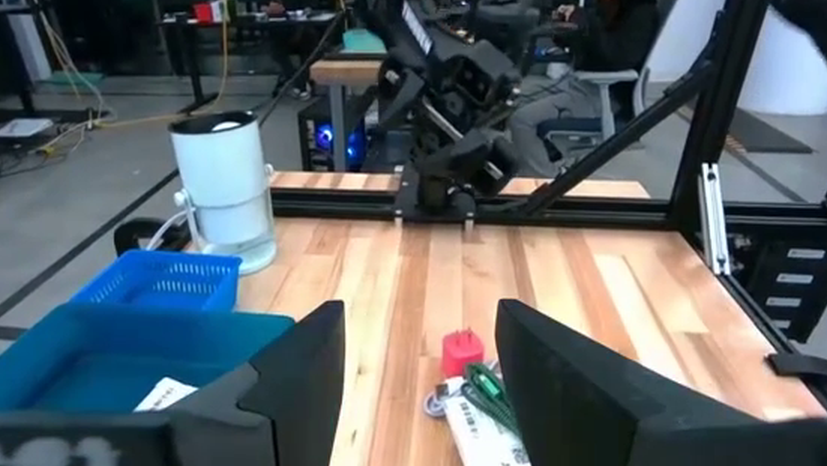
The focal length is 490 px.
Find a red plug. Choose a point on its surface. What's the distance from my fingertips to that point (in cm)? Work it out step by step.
Where the fingertips would meet: at (426, 323), depth ≈ 11.0 cm
Red plug: at (463, 351), depth ≈ 45.4 cm
Forward = object depth - fingertip depth = 45.4 - 11.0 = 34.4 cm
Right of the fingertips ≈ 6.6 cm
Down from the fingertips ≈ 8.6 cm
Distance = sqrt(forward^2 + right^2 + down^2) = sqrt(34.4^2 + 6.6^2 + 8.6^2) = 36.1 cm
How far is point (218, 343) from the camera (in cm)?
48.0
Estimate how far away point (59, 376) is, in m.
0.476
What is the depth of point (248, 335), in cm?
47.0
